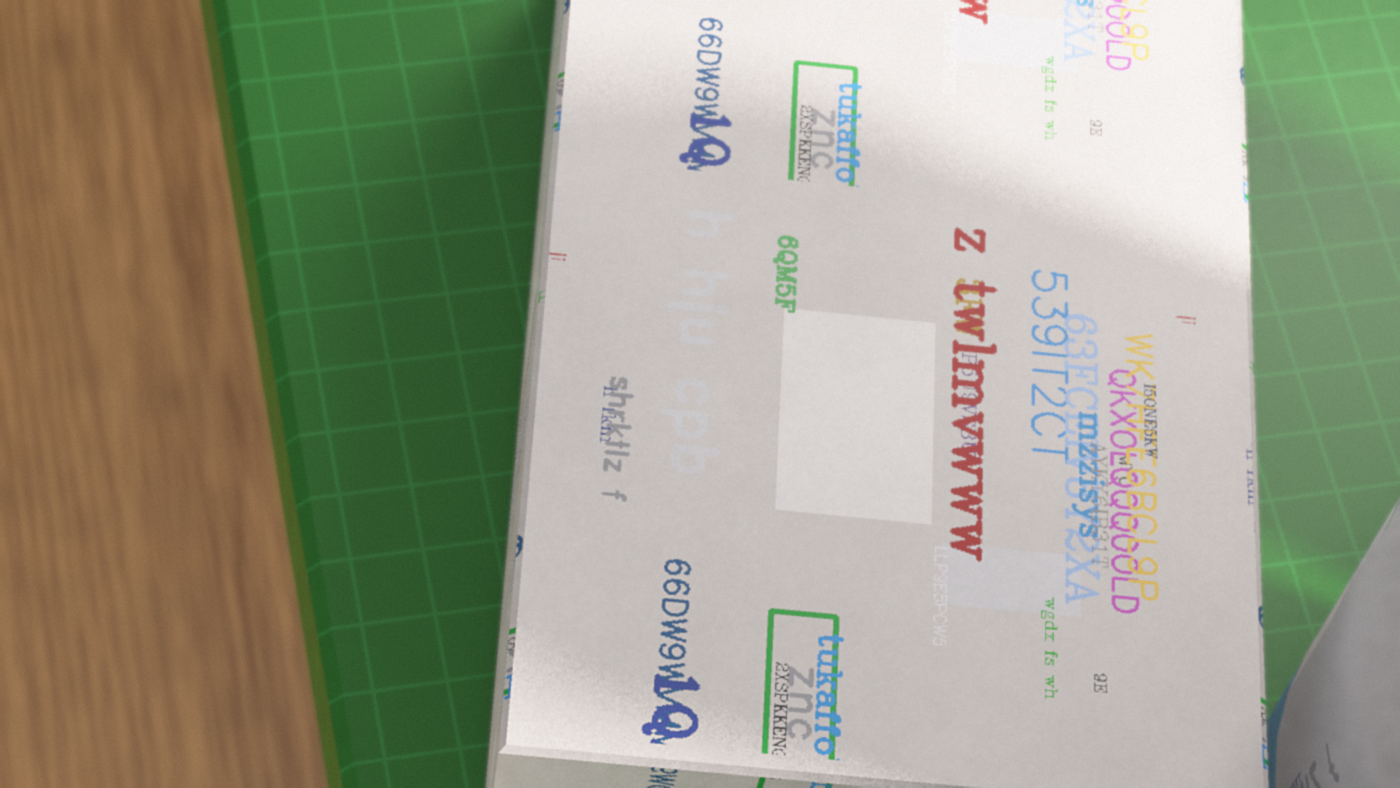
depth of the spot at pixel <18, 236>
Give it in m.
About 1.578 m
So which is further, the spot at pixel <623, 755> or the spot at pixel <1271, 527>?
The spot at pixel <1271, 527>
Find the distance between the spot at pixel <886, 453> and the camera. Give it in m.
About 0.418 m
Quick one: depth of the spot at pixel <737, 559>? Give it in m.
About 0.409 m
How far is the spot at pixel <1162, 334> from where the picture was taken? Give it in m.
About 0.431 m
